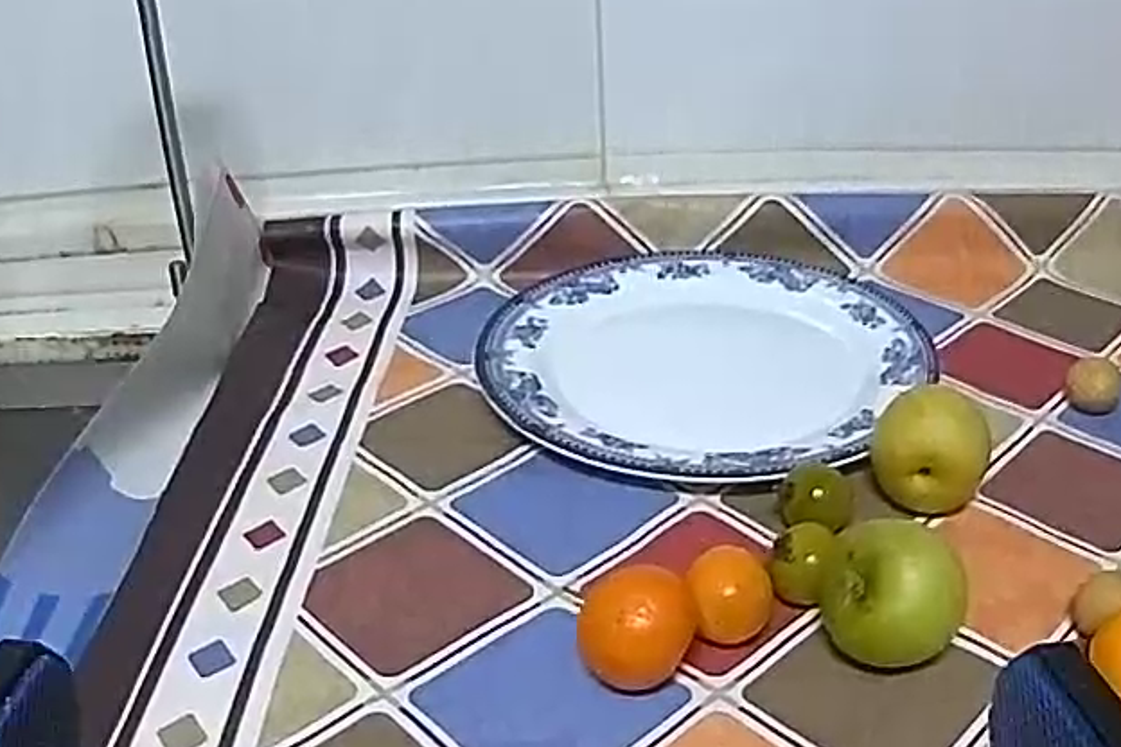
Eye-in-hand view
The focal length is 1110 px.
Which one's further back, the large orange @ (633, 620) or the blue-rimmed white plate?

The blue-rimmed white plate.

Looking at the picture, what's the actual width of the large orange @ (633, 620)?

3.8 cm.

Can you estimate how far the large yellow-green apple @ (891, 604) is from the large orange @ (633, 620)?

8.2 cm.

If I'm looking through this camera, how far away is the large yellow-green apple @ (891, 604)?

32.8 cm.

